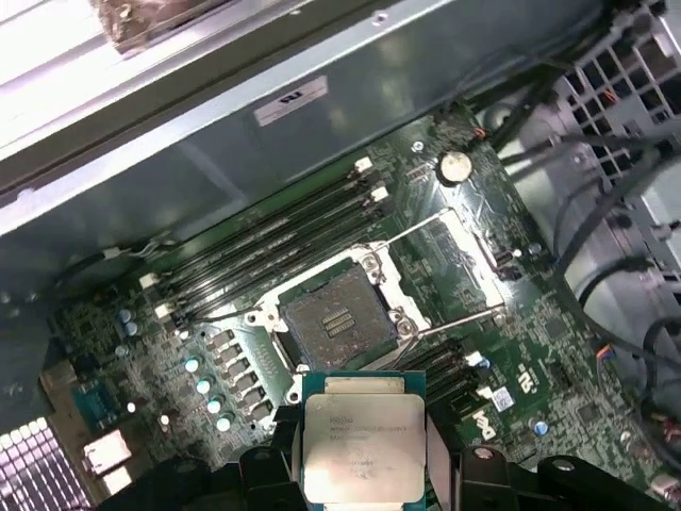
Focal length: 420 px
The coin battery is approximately 0.024 metres in width.
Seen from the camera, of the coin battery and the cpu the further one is the coin battery.
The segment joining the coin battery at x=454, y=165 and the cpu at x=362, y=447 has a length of 0.191 metres.
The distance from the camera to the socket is 0.268 metres.
